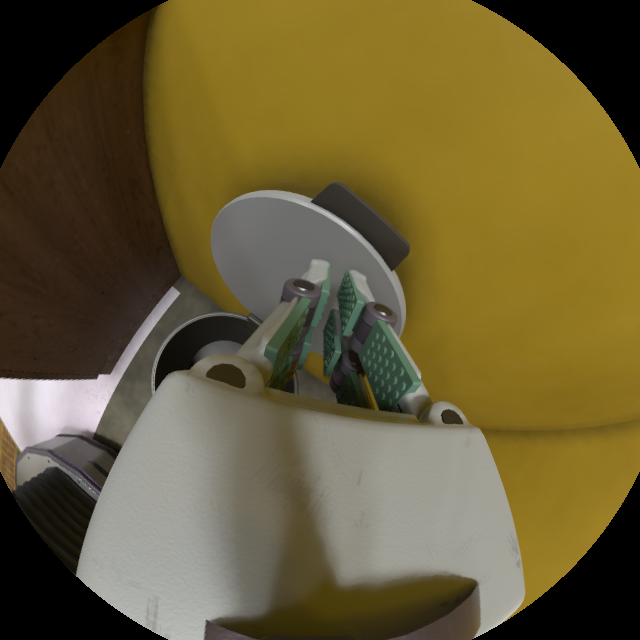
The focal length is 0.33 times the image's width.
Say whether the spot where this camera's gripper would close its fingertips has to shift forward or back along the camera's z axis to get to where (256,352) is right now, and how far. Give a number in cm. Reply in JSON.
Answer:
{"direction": "back", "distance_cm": 7.6}

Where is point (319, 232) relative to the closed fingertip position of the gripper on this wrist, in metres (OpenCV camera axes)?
(-0.005, -0.059, 0.017)

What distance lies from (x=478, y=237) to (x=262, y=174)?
0.19m

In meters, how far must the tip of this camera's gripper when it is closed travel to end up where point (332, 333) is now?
0.01

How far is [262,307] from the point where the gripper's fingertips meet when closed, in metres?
0.19

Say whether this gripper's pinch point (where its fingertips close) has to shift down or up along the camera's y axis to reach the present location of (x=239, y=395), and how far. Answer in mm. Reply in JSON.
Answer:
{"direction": "down", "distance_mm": 18}

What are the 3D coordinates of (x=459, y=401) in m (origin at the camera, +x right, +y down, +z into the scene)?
(0.269, 0.157, 0.329)

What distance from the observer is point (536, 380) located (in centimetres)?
16.8

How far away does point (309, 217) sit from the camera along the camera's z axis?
0.14m

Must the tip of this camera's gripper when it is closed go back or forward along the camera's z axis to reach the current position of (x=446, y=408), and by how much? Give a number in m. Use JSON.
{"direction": "back", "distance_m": 0.081}

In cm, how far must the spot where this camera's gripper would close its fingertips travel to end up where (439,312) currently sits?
13.5

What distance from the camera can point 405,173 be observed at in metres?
0.11

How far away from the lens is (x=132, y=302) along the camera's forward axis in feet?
1.32

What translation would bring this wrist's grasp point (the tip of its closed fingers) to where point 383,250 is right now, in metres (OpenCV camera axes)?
(0.040, -0.043, 0.008)

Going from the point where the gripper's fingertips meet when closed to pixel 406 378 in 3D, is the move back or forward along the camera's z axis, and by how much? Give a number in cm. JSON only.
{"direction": "back", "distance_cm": 7.0}

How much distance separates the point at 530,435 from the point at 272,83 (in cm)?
68.3

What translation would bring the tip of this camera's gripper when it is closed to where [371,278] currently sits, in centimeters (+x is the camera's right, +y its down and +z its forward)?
(3.5, -2.7, 2.9)

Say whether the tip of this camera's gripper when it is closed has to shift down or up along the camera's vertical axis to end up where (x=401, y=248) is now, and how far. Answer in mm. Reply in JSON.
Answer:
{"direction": "up", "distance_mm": 42}

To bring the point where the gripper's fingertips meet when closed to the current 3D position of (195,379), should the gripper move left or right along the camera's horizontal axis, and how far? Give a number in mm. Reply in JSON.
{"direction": "left", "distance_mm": 27}

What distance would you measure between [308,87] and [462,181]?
0.383 feet
